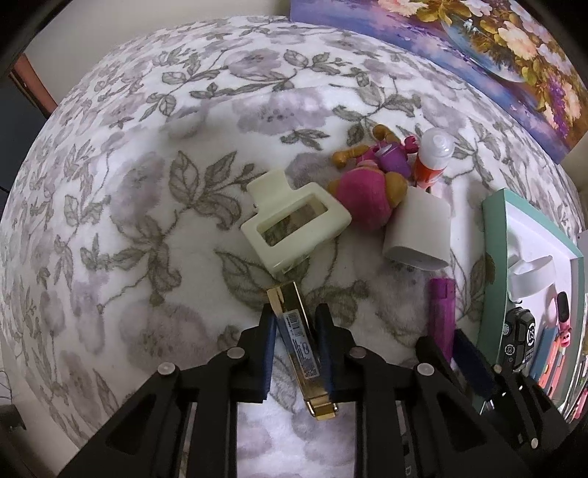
Prompt: How far off is the surface at (308, 193) from the surface at (317, 107)? No need to be exact.
Response: 101 millimetres

Prompt: Tell me the distance between the camera and the surface at (99, 271). No need to be exact.
Response: 131 millimetres

Prompt: What's the camera depth reading for the surface at (156, 323)? No need to be exact.
Response: 126 millimetres

Prompt: Taking depth into account, what's the distance between the surface at (366, 212) and the surface at (156, 323)? No need to be exact.
Response: 147 millimetres

Prompt: So how far away from us is the surface at (450, 327) in this picture? No need to be exact.
Response: 119 millimetres

Prompt: Distance of the surface at (315, 228) from the lens? No need to be exact.
Response: 110 millimetres

Prompt: The surface at (366, 212) vs the surface at (317, 107), which is nearer the lens?
Response: The surface at (366, 212)

Prompt: What distance separates the surface at (308, 193) from the camera? No need to be exact.
Response: 120 millimetres

